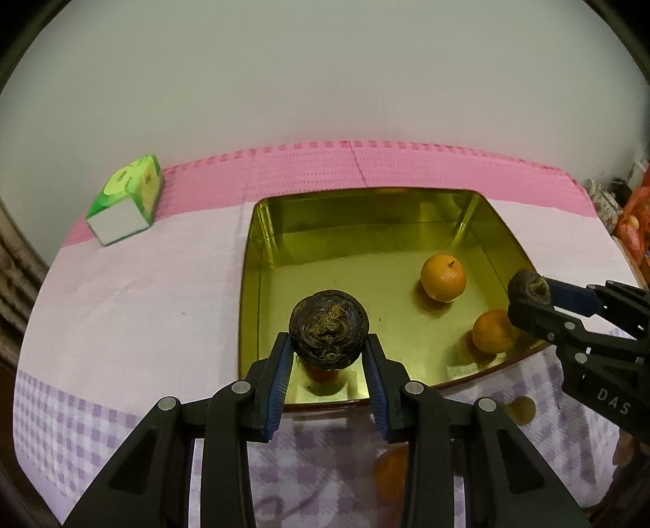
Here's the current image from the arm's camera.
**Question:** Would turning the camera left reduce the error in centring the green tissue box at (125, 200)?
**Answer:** yes

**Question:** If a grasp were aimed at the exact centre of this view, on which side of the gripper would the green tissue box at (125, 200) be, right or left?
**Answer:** left

